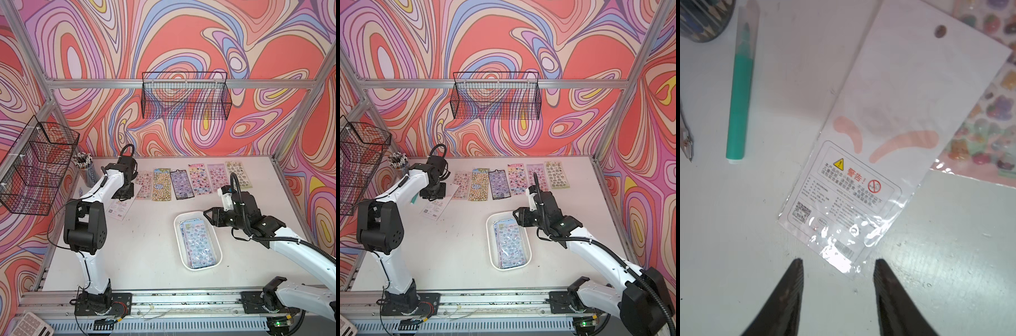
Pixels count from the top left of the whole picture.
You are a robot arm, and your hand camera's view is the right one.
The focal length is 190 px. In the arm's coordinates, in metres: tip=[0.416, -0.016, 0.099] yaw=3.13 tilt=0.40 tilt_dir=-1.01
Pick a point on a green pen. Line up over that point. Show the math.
Green pen: at (739, 95)
Where the gripper would land: (857, 208)
Offset right in the image: about -0.113 m
Offset up in the image: about 0.101 m
Image right, in the arm's axes = (cos(yaw), sin(yaw)) = (cos(3.13), sin(3.13)) = (-1.000, 0.012)
Image up, in the arm's axes = (-sin(yaw), cos(yaw)) = (-0.012, -1.000)
Move = offset right * image right + offset up * image up = -0.113 * (-1.000, 0.012) + 0.101 * (-0.012, -1.000) = (0.112, -0.102) m
Target = tip + move = (0.416, -0.016) + (0.112, -0.102) = (0.528, -0.118) m
Distance to move = sqrt(0.112^2 + (-0.102)^2) = 0.151 m
Lined up to begin with (within 0.02 m)? 0.151 >= 0.02, so no
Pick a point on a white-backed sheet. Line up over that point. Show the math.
White-backed sheet: at (872, 131)
Where the gripper would land: (857, 208)
Offset right in the image: about 0.013 m
Offset up in the image: about 0.068 m
Image right, in the arm's axes = (cos(yaw), sin(yaw)) = (cos(3.13), sin(3.13)) = (-1.000, 0.012)
Image up, in the arm's axes = (-sin(yaw), cos(yaw)) = (-0.012, -1.000)
Move = offset right * image right + offset up * image up = 0.013 * (-1.000, 0.012) + 0.068 * (-0.012, -1.000) = (-0.014, -0.068) m
Target = tip + move = (0.416, -0.016) + (-0.014, -0.068) = (0.402, -0.084) m
Distance to move = sqrt((-0.014)^2 + (-0.068)^2) = 0.069 m
Lined up to begin with (within 0.02 m)? 0.069 >= 0.02, so no
